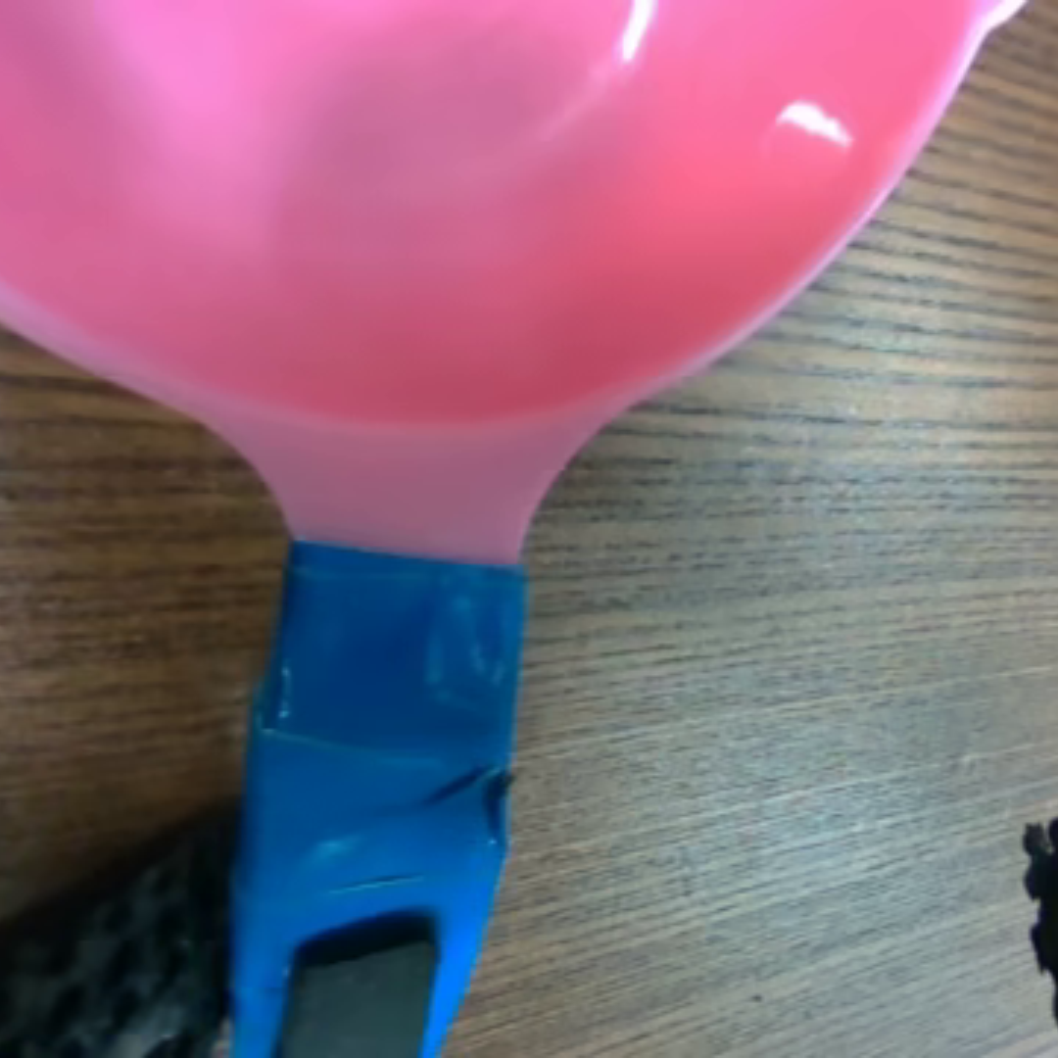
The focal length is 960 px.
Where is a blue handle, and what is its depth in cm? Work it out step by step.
Position in the image: (374, 812)
Edges: (244, 797), (504, 824)
Size in the image = sqrt((504 - 244)**2 + (824 - 797)**2) = 261 px
True size ~ 2.0 cm
Distance = focal length * true size / size in the image = 960 * 2.0 / 261 = 7.4 cm
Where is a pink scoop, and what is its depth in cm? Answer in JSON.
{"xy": [395, 224], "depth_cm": 7.7}
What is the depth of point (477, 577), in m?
0.07
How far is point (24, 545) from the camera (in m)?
0.08
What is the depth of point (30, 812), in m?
0.09
